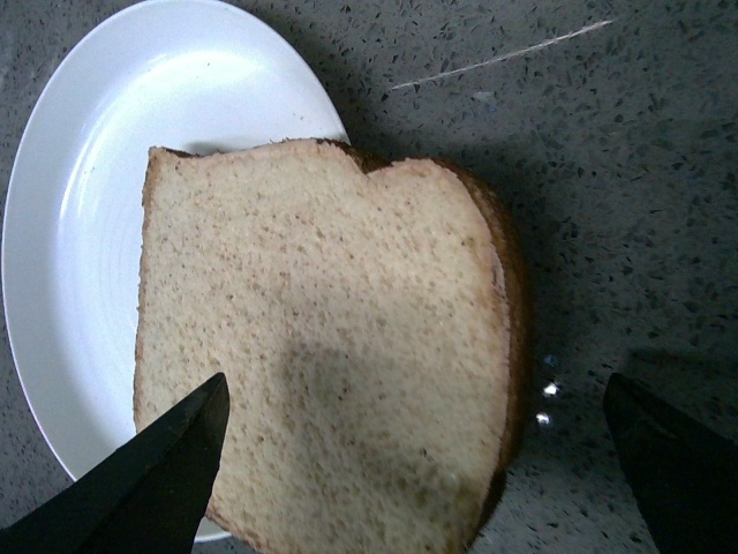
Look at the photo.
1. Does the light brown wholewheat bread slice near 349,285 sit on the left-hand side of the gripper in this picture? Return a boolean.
True
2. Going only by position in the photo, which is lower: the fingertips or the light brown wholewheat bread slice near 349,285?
The fingertips.
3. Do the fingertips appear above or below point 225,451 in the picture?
Above.
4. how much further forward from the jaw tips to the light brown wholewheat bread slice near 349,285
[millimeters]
16mm.
